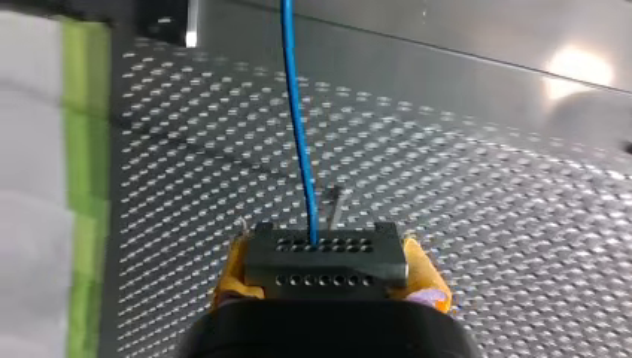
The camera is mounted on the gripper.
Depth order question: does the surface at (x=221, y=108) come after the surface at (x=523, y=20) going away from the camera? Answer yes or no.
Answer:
Yes
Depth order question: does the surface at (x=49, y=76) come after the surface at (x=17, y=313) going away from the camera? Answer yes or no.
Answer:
No
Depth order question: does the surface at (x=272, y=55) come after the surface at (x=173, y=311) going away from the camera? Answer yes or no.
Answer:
No
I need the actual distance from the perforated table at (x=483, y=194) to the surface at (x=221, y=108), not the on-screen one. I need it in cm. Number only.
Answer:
27.1
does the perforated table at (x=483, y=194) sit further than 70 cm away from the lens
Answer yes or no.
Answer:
No
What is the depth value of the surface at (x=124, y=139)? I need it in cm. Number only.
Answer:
47.6
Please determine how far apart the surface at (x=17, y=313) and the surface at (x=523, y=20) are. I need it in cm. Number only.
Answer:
69.6
